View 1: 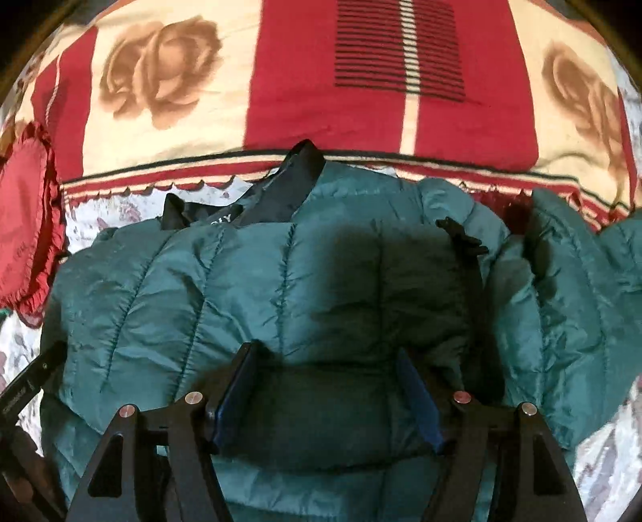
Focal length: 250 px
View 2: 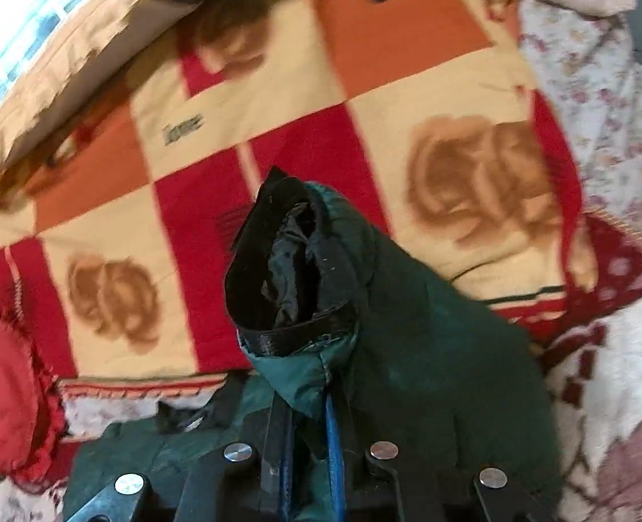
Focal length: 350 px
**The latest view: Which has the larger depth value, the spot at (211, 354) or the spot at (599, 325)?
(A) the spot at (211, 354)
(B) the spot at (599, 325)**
A

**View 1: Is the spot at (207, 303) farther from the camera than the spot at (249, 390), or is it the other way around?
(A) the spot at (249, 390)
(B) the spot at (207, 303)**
B

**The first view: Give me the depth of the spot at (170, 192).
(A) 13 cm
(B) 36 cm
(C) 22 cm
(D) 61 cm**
C

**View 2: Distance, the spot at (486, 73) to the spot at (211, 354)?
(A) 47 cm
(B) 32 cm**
A

